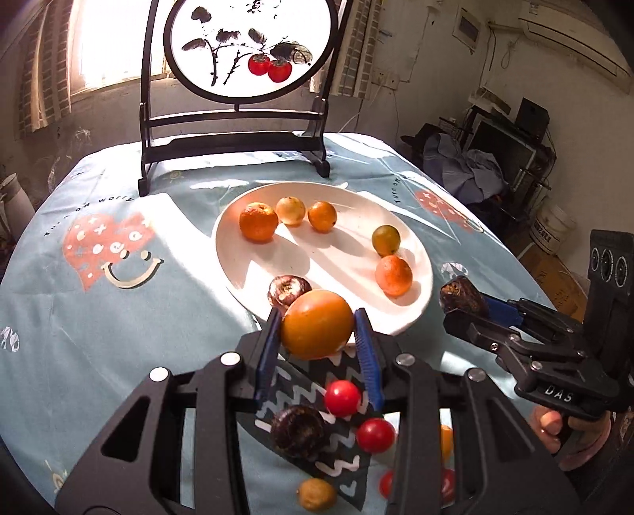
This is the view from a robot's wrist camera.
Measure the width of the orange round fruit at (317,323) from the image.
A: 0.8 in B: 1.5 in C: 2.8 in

B

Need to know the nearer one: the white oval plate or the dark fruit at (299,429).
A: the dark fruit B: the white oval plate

A

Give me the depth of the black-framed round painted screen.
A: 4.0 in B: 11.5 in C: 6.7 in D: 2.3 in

B

